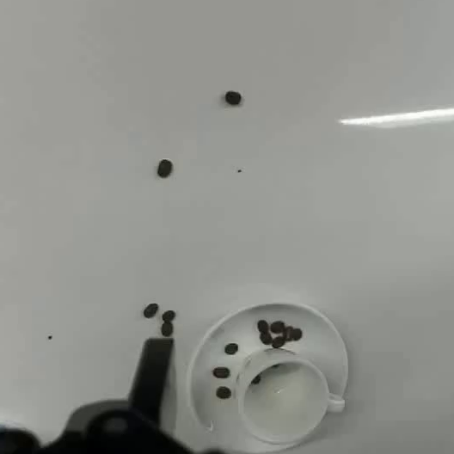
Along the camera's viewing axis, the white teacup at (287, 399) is 47.3 cm out.
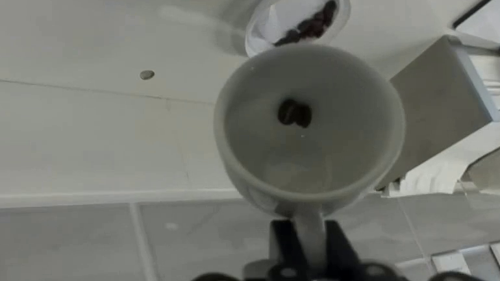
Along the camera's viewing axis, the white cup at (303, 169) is 20.2 cm out.
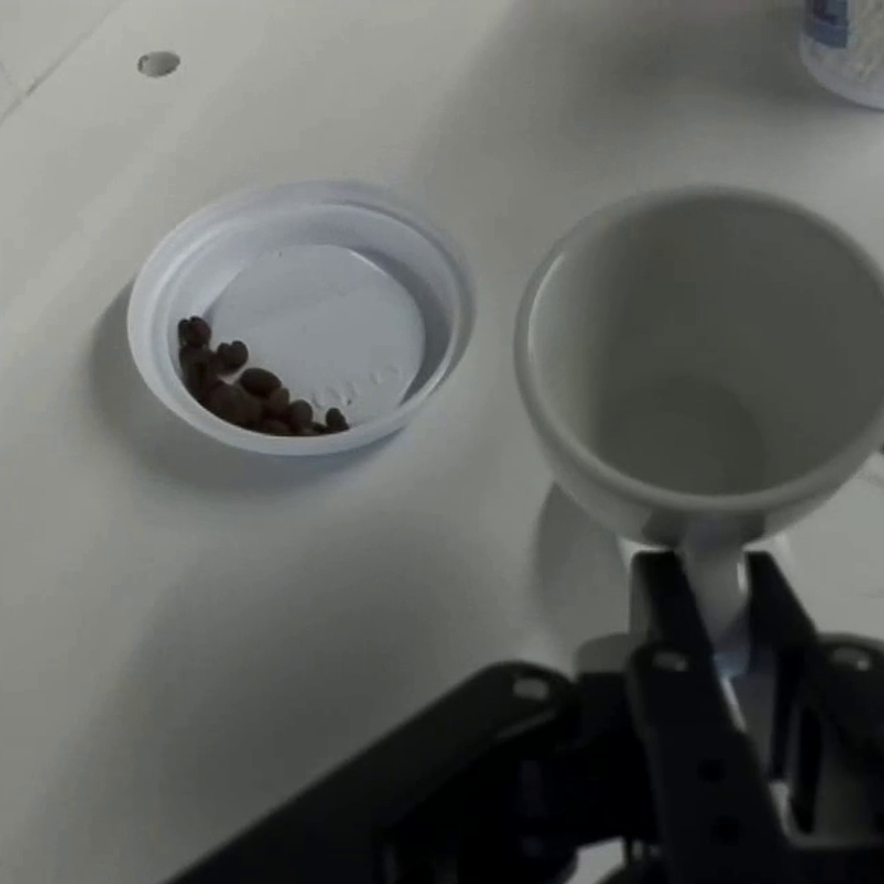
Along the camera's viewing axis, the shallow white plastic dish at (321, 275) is 29.4 cm out.
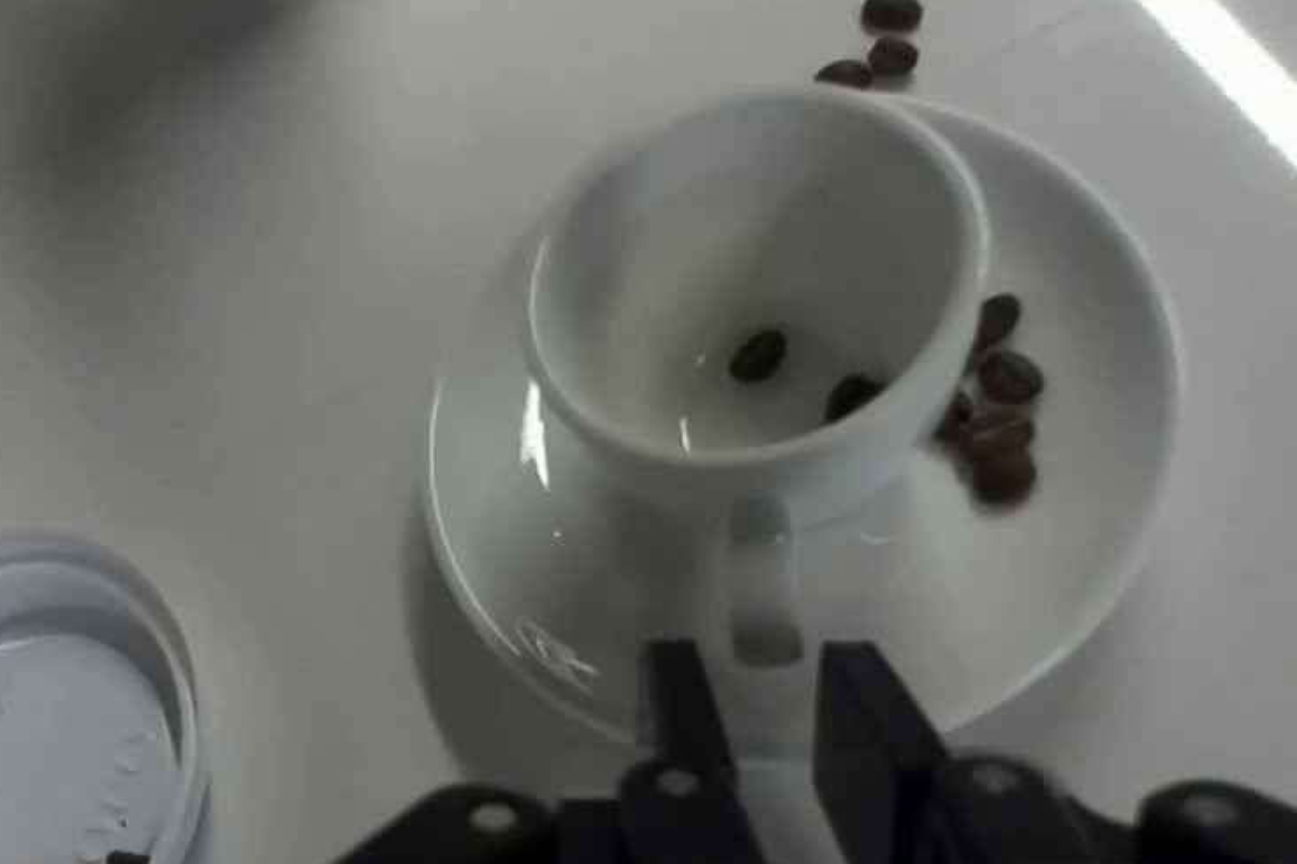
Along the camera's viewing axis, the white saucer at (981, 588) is 19.7 cm out.
